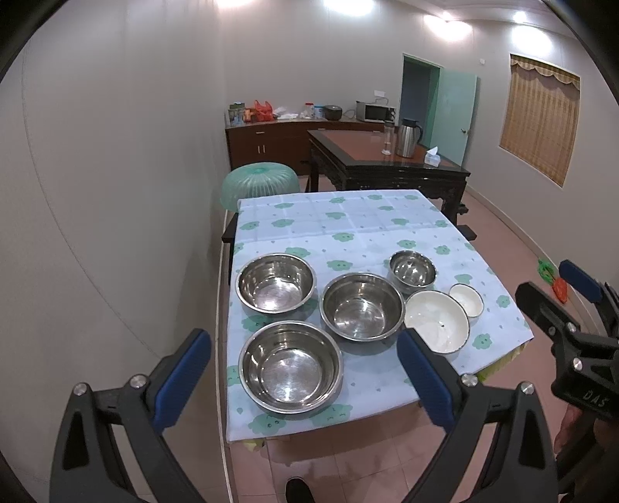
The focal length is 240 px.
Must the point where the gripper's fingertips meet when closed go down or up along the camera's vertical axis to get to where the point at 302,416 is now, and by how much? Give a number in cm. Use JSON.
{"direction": "down", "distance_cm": 21.5}

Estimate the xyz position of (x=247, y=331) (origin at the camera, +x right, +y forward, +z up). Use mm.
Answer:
(-116, 476, -141)

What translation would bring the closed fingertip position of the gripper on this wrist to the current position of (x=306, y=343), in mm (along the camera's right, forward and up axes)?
(8, 302, -113)

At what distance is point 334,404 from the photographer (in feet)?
1.17

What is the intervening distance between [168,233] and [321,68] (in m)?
2.99

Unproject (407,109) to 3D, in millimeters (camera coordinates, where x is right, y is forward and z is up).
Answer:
(1715, 3004, 2563)

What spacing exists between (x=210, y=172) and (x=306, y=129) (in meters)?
1.66

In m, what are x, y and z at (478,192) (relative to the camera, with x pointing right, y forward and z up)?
(2.614, 2.697, 1.081)

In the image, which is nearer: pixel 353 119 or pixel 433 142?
pixel 353 119

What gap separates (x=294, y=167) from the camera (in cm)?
288.4

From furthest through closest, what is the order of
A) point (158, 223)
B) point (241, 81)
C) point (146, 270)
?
point (241, 81), point (158, 223), point (146, 270)

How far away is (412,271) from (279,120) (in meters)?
2.79

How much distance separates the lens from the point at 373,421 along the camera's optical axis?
92.2 cm

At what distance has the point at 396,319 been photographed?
1.454ft

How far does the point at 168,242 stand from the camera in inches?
29.10

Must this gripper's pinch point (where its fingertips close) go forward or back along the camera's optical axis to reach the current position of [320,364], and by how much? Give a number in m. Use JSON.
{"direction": "forward", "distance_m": 0.287}

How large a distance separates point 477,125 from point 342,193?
322.2 centimetres

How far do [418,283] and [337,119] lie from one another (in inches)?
110.56

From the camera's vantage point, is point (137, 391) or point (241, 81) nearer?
point (137, 391)

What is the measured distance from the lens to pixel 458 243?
689 mm

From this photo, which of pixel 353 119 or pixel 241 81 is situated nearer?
pixel 241 81

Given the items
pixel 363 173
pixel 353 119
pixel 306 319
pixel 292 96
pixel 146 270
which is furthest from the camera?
pixel 353 119

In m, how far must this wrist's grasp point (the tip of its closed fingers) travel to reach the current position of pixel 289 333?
0.32

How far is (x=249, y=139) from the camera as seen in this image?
252.1 cm

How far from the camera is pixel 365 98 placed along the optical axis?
266.3 cm

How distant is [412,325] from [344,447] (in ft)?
2.61

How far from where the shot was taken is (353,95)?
8.569 ft
